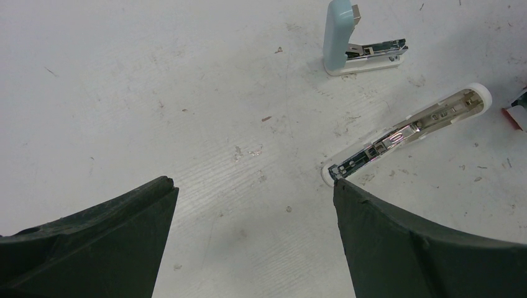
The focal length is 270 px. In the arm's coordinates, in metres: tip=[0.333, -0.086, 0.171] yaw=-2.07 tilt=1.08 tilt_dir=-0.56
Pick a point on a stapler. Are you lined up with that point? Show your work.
Stapler: at (381, 57)
Spot straight below the gripper: (244, 194)
Gap right in the picture: about 0.168 m
Gap up in the picture: about 0.171 m
Picture right, in the arm's axes = (cos(yaw), sin(yaw)) = (cos(-2.07), sin(-2.07)) = (-0.479, -0.878)
Picture up, in the arm's axes = (-sin(yaw), cos(yaw)) = (0.878, -0.479)
Move = gap right * picture right + gap up * picture up = 0.168 * (-0.479, -0.878) + 0.171 * (0.878, -0.479) = (0.070, -0.229) m
Goal = tip + move = (0.333, -0.086) + (0.070, -0.229) = (0.403, -0.315) m
Length of the move = sqrt(0.070^2 + (-0.229)^2) = 0.239 m
Lined up (within 0.02 m)? 0.239 >= 0.02, so no
